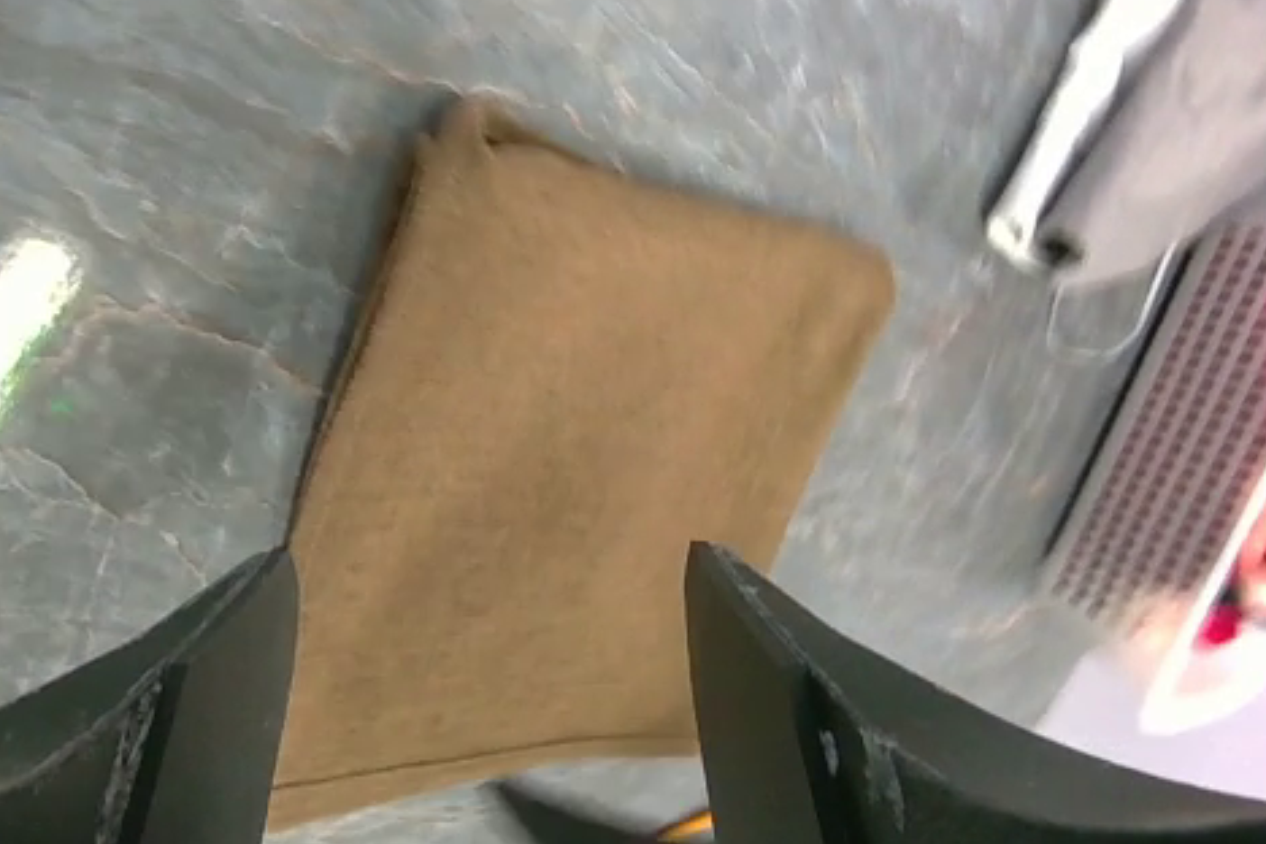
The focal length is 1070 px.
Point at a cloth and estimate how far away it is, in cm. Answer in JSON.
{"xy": [601, 371], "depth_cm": 37.0}
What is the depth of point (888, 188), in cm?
44.3
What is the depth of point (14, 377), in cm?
25.8
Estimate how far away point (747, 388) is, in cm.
42.7
